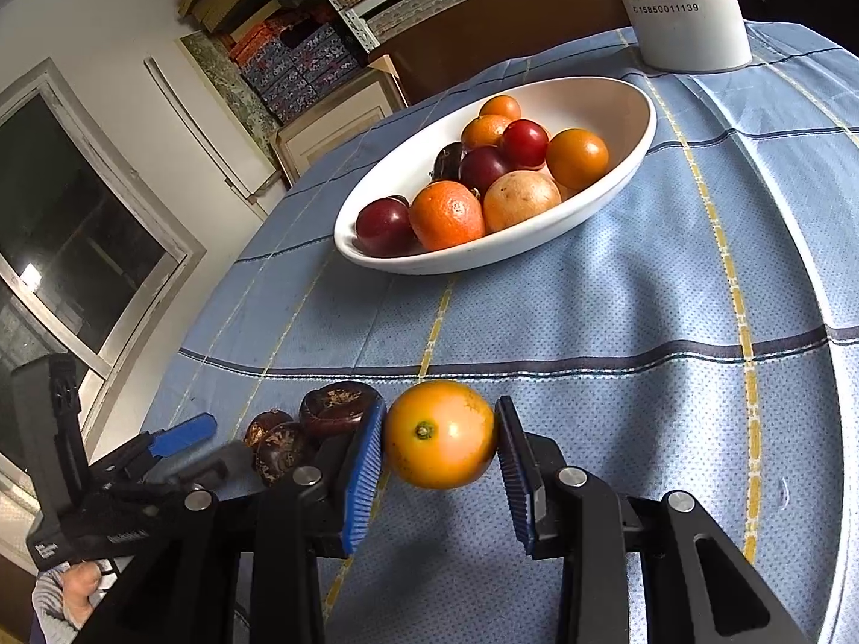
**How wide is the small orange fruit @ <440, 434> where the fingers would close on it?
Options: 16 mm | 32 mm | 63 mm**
32 mm

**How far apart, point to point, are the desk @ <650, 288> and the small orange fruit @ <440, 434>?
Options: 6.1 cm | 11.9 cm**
11.9 cm

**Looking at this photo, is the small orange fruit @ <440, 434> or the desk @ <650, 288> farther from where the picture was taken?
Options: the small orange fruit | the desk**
the desk

